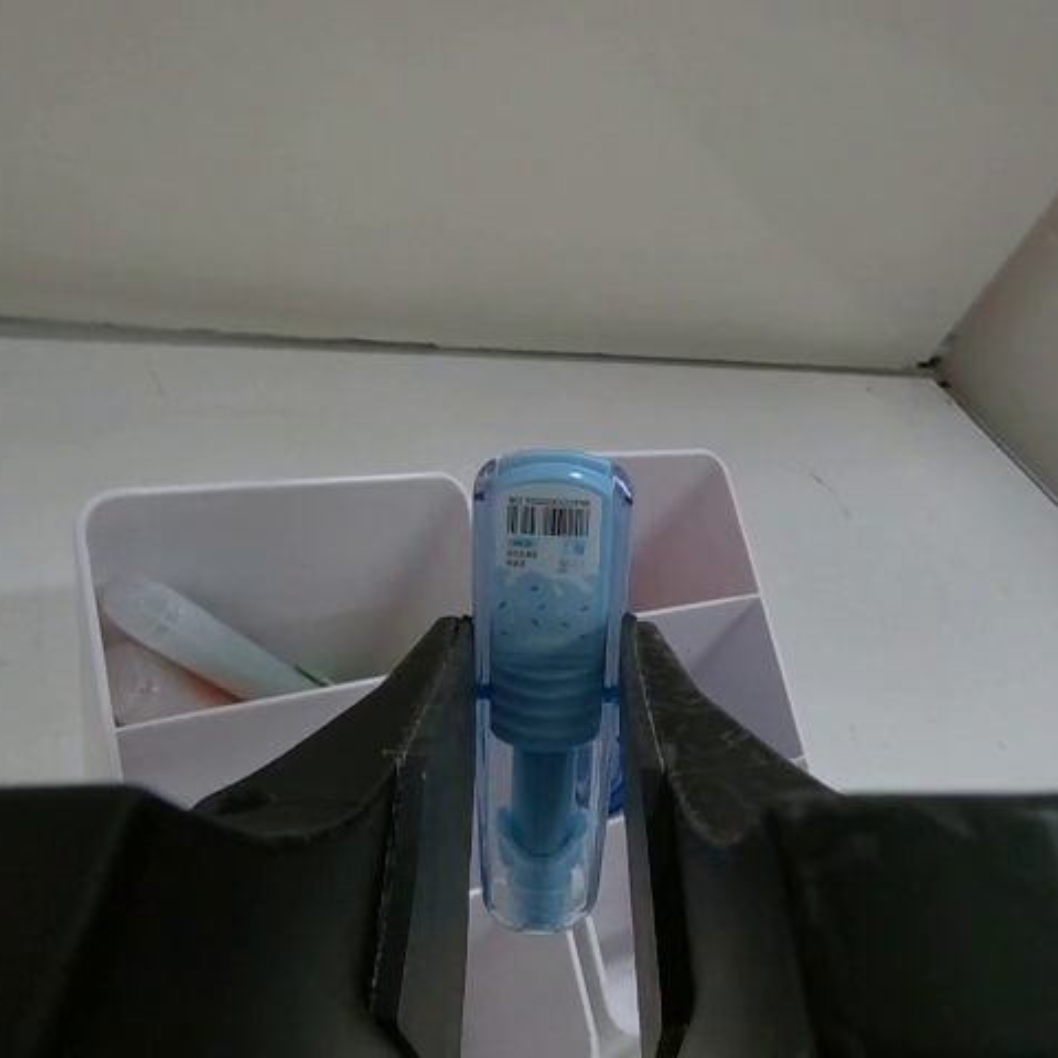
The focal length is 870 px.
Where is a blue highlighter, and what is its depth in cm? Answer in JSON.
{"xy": [552, 512], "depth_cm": 13.6}
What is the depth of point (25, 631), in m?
0.300
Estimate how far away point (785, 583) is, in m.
0.492
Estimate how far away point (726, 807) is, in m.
0.071
